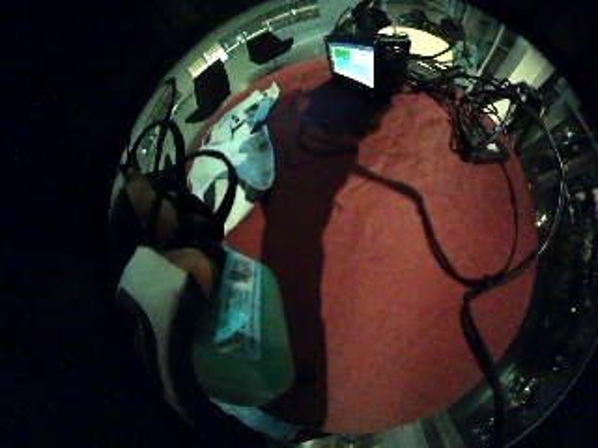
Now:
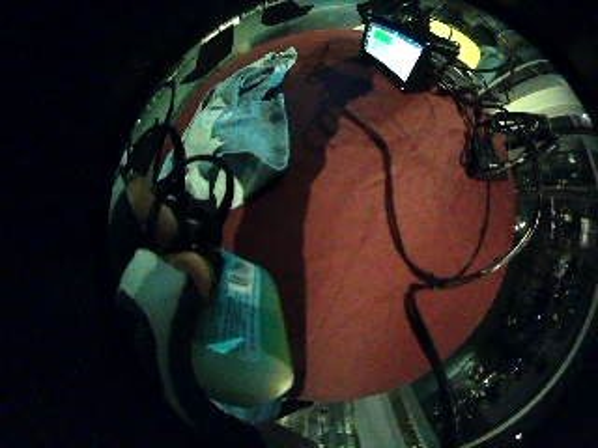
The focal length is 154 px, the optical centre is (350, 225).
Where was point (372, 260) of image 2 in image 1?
[368, 273]
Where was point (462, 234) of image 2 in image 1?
[473, 225]
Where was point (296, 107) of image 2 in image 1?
[280, 134]
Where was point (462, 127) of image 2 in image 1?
[444, 116]
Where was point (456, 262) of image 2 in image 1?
[475, 261]
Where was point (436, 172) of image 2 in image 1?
[425, 164]
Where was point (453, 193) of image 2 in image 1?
[450, 181]
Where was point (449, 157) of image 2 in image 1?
[437, 146]
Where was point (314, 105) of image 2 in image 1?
[297, 128]
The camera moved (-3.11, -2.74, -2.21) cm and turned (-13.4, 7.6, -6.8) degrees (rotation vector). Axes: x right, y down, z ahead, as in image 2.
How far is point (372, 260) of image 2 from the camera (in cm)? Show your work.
In image 1: (368, 273)
Lens distortion: small
With the camera's turn undone = (368, 273) rotated by (13.4, -7.6, 6.8) degrees = (344, 236)
Shift in x = 344 - 372 = -28 px
Pixels from centre = 344 - 350 = -6 px
Depth = (focal length * move right - pixels from centre * move ahead) / shift = (154 * (-3.11) - (-6) * (-2.21)) / (-28) = (-478.94 - 13.26) / (-28) = -492.2 / (-28) = 17.6 cm
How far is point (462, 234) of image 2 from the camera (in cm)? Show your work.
In image 1: (473, 225)
Lens distortion: too large to triangulate
Depth by eye ≈ 16.1 cm
